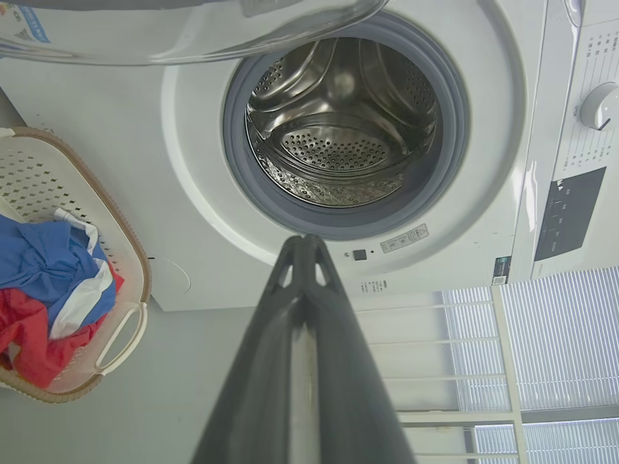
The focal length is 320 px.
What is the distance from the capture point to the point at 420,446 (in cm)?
181.1

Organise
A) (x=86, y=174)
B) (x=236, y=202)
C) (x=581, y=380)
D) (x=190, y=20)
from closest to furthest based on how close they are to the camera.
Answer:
(x=190, y=20) → (x=86, y=174) → (x=236, y=202) → (x=581, y=380)

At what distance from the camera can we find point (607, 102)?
0.353 meters

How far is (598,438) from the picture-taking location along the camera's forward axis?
155.3 cm

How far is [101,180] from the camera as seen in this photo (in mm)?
510

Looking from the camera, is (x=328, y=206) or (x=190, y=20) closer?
(x=190, y=20)

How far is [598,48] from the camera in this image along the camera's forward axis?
33.4 cm

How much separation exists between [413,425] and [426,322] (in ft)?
1.979

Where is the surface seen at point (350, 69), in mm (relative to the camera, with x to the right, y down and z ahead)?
(94, -378, 727)

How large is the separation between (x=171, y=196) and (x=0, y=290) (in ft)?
0.785

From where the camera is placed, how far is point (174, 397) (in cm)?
75.8

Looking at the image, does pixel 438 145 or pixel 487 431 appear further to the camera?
pixel 487 431

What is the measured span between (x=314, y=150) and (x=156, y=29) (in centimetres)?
51.9

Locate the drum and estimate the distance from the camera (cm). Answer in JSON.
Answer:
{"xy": [342, 129], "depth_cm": 81.0}

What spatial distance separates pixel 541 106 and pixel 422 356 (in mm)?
1857

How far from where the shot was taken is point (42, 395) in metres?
0.342

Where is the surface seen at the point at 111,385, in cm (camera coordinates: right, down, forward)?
(-36.9, 28.7, 59.9)

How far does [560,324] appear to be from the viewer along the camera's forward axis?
1684 mm
